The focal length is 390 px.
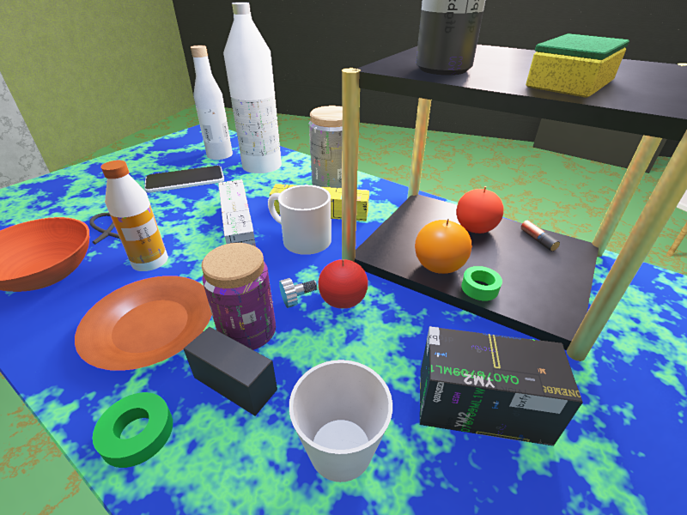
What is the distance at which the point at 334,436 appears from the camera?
38.2 cm

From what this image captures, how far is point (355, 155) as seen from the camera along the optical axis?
0.485m

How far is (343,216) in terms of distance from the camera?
1.773 ft

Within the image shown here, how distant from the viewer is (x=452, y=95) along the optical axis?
0.389 meters

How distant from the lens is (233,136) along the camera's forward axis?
1.031 metres

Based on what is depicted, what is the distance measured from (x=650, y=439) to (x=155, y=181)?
877 millimetres

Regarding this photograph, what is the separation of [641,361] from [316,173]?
583mm

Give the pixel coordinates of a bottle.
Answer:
[209, 108]

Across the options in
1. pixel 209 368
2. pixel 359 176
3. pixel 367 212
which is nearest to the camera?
pixel 209 368

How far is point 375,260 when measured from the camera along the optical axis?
58.4 centimetres

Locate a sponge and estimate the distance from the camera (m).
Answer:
(575,63), 0.343 m

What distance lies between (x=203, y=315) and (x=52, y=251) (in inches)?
12.28

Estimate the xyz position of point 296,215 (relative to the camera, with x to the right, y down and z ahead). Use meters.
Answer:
(-0.070, -0.063, 0.579)

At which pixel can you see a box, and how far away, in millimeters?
(496, 386), 344 millimeters

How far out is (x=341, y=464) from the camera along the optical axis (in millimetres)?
314

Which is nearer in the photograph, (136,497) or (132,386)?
(136,497)

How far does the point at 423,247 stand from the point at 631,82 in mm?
279

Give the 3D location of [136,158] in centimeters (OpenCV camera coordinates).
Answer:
(-48.7, -23.4, 91.9)

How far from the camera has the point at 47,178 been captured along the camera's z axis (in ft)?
2.730

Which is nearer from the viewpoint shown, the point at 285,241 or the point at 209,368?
the point at 209,368
